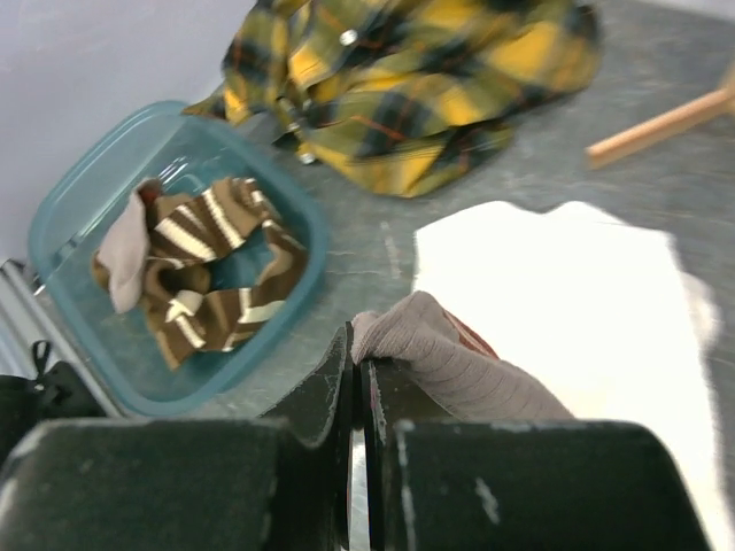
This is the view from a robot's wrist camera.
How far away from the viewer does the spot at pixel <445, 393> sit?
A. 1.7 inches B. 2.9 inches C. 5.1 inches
C
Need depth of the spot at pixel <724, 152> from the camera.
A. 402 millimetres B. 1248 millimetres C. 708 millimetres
A
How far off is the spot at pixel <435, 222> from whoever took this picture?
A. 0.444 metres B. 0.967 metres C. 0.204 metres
A
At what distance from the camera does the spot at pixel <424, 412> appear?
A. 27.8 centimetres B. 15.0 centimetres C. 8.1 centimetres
C
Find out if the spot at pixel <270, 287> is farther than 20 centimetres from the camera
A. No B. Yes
B
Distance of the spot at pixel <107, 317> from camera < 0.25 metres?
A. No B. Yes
A
